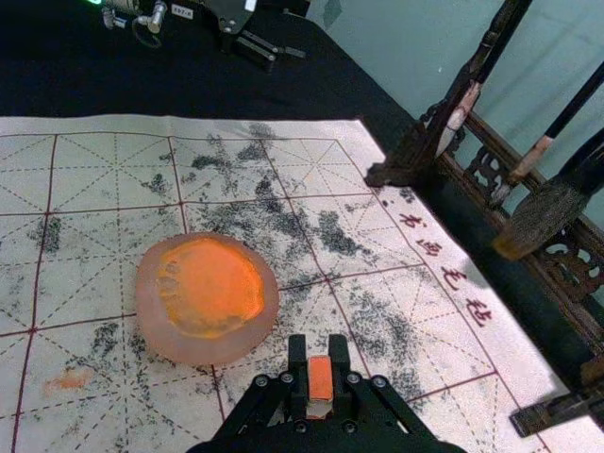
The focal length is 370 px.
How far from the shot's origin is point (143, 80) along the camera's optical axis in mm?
447

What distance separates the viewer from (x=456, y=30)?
0.48 metres

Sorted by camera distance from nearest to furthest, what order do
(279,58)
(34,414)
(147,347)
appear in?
(34,414)
(147,347)
(279,58)

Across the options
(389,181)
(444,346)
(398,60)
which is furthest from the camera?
(398,60)

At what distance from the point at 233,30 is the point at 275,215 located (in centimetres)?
16.0

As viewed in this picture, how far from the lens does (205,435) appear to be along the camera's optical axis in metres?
0.20

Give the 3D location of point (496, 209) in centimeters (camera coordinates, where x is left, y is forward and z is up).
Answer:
(-16.8, 31.4, 1.5)

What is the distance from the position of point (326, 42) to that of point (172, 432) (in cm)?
69.7

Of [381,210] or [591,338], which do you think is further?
[381,210]

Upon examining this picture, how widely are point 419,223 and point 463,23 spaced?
0.28m

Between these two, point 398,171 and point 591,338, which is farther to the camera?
point 398,171

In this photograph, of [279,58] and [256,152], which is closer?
[279,58]

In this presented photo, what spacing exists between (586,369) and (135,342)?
0.29m

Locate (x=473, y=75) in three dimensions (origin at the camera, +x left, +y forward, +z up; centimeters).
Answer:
(-14.8, 31.5, 12.9)

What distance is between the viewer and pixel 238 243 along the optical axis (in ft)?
0.94

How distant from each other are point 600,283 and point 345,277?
0.561 ft

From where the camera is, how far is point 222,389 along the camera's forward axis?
0.726 feet

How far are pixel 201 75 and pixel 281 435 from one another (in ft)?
1.58

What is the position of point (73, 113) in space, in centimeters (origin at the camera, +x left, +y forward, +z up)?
(22.9, 37.2, 11.4)

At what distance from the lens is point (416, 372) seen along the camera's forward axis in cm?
25.7

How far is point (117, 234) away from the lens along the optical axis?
0.28 m

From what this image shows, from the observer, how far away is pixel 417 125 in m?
0.36

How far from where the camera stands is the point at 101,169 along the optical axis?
32.5 centimetres
